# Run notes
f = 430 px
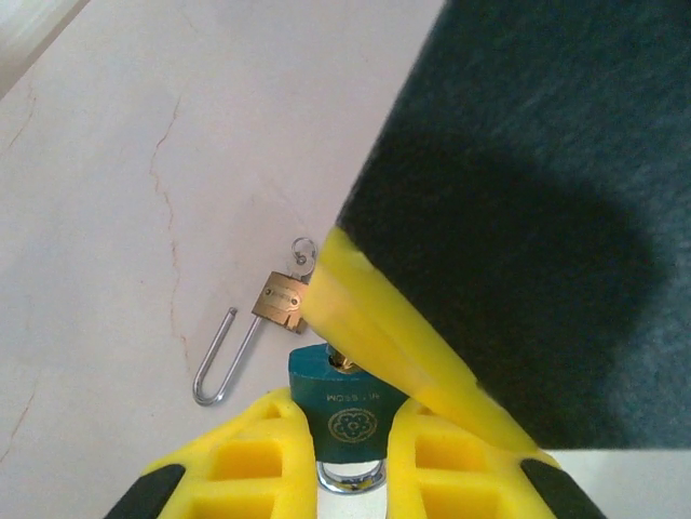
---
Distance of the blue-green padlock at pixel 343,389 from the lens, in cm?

8.0 centimeters

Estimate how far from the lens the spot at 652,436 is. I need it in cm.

4.3 centimeters

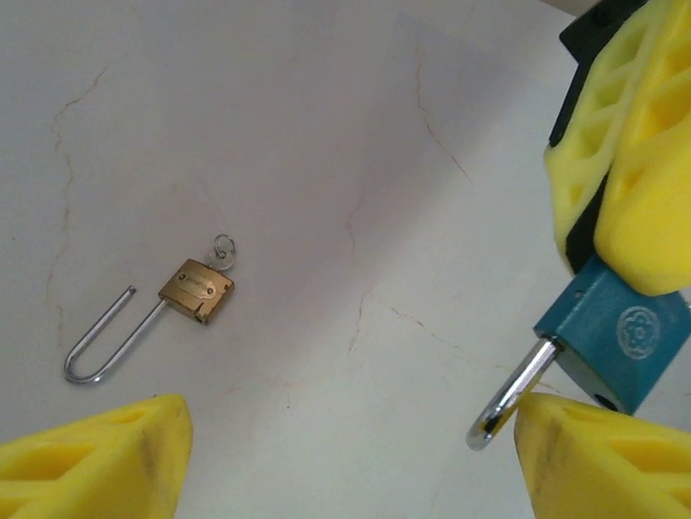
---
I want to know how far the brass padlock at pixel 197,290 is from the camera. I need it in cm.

21.6 centimeters

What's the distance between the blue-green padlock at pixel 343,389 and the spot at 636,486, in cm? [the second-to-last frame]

15.1 centimeters

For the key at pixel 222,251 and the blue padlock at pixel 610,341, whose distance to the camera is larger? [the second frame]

the key

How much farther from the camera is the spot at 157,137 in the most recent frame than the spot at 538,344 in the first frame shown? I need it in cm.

24.4 centimeters

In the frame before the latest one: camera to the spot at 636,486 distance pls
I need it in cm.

16.1 centimeters

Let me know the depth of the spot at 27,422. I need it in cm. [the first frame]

25.4 centimeters

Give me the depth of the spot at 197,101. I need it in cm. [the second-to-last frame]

32.6 centimeters

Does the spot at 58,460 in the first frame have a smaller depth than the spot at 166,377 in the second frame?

nope

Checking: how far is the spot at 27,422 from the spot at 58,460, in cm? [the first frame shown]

3.7 centimeters

